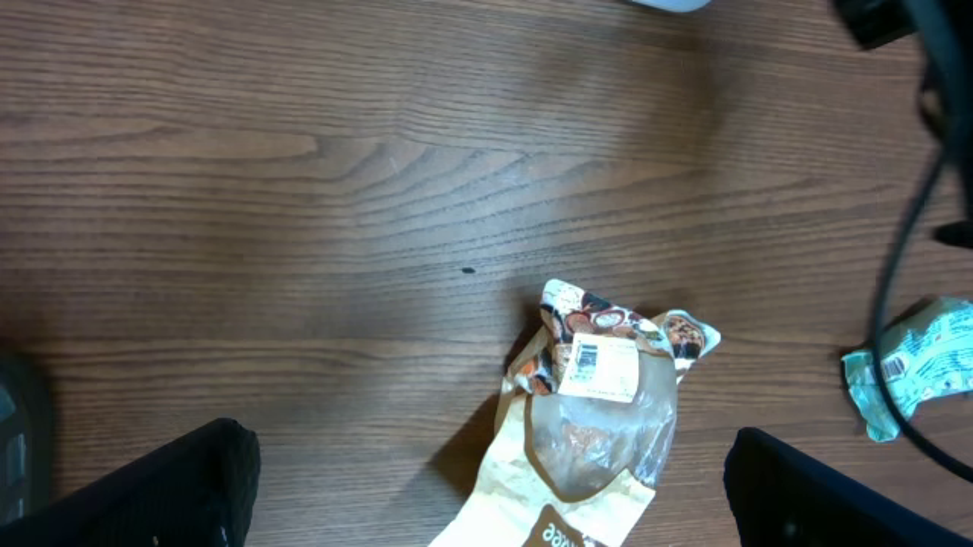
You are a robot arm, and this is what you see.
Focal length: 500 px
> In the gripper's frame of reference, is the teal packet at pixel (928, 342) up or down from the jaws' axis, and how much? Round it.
down by 14 cm
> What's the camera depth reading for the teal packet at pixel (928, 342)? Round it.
38 cm
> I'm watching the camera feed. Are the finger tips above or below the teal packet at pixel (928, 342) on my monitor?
below
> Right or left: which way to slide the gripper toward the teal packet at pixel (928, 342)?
right
